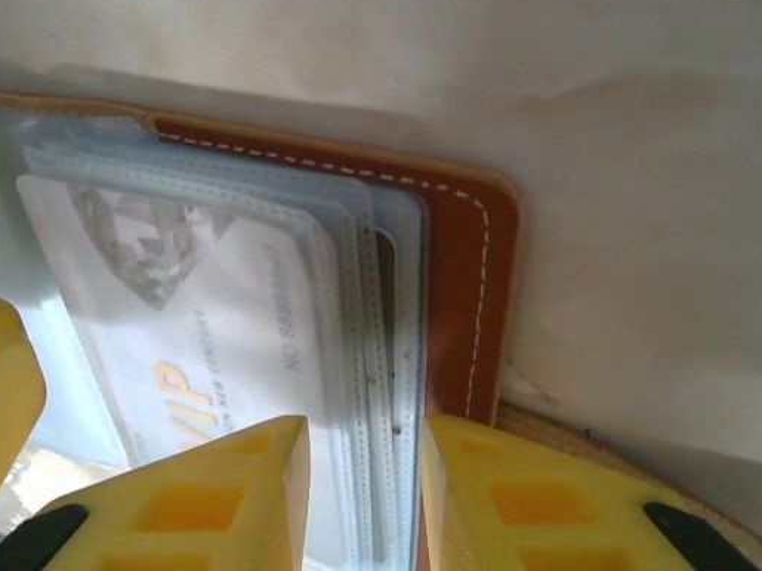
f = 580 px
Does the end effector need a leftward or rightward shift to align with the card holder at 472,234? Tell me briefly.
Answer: For alignment with the card holder at 472,234, the direction of travel is right.
